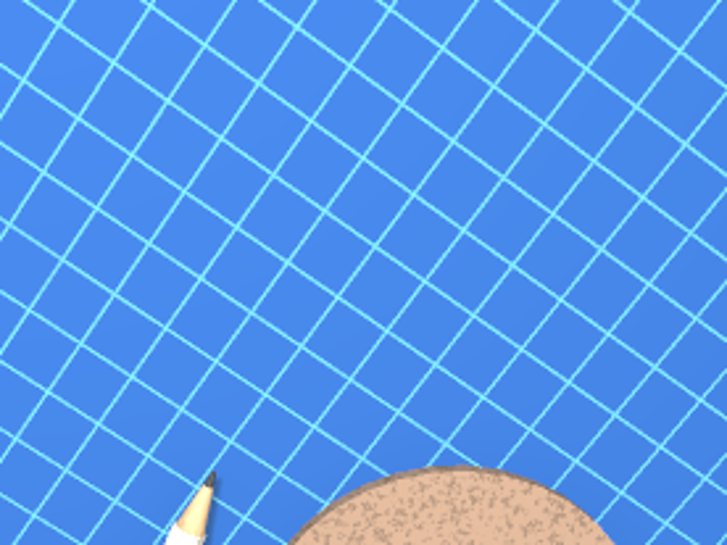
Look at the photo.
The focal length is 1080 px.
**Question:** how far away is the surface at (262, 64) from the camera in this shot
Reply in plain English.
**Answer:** The surface at (262, 64) sits about 23.0 centimetres away.

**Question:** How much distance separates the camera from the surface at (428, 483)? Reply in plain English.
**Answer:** The camera is 25.0 centimetres from the surface at (428, 483).

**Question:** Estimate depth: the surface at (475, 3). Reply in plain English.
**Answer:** 23.5 centimetres.

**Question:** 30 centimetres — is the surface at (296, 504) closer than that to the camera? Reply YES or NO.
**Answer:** YES

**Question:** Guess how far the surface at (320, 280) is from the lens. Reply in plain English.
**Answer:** 24.1 centimetres, roughly.

